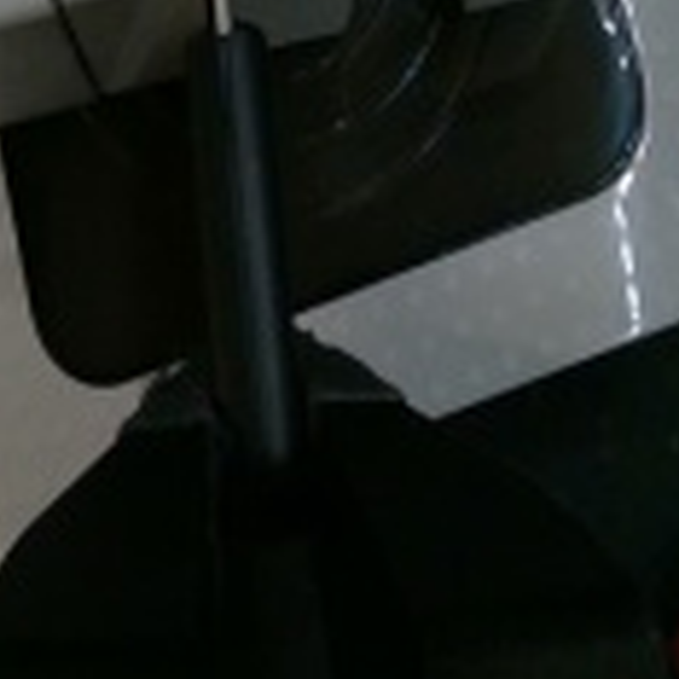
How much farther than the spot at 269,380 is the spot at 548,414 from the camera? Answer: 6.9 cm
Which is at a greater distance from the camera, the spot at 385,362 or the spot at 536,670? Answer: the spot at 385,362
Check the photo: how much farther is the spot at 641,391 than the spot at 49,676? Answer: 12.1 cm
how far is the spot at 670,281 from the spot at 385,362 in real life Answer: 5.3 cm
Could you estimate how far the spot at 670,281 is from the camera? Answer: 17.6 cm
